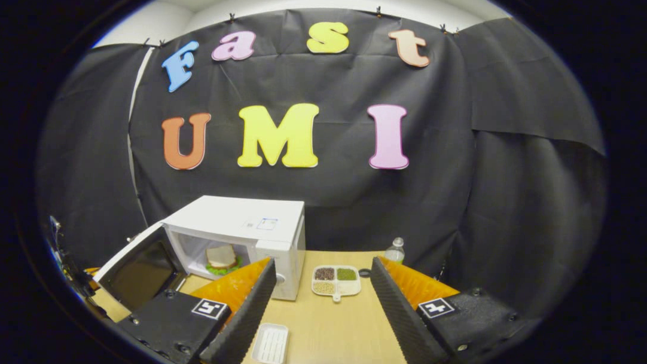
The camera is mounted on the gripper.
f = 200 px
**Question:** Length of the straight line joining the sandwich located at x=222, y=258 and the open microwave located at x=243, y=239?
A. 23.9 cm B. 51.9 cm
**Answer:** A

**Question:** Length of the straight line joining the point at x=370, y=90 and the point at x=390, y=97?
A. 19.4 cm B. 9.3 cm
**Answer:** B

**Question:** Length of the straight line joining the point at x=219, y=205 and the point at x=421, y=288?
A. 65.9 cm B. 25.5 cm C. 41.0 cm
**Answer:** A

